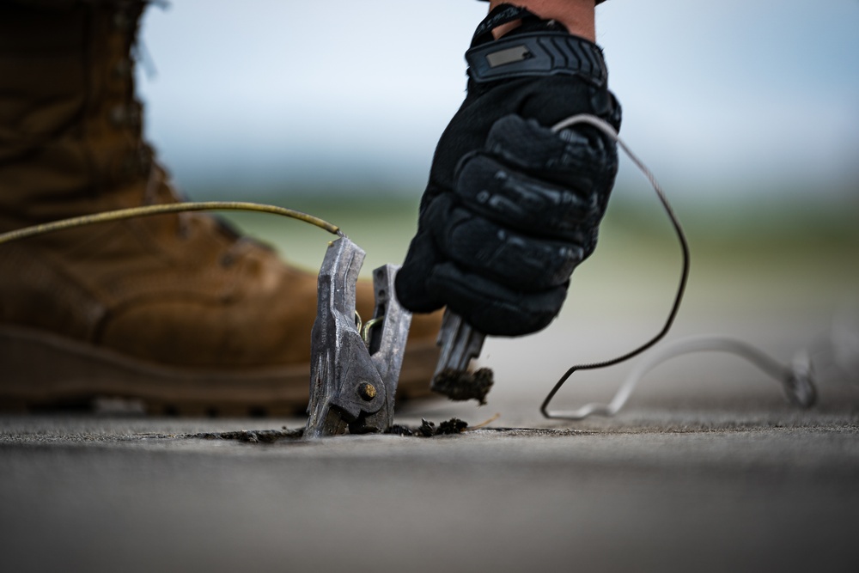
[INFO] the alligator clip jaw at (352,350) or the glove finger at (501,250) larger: the alligator clip jaw
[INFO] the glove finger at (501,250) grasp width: 0.029 metres
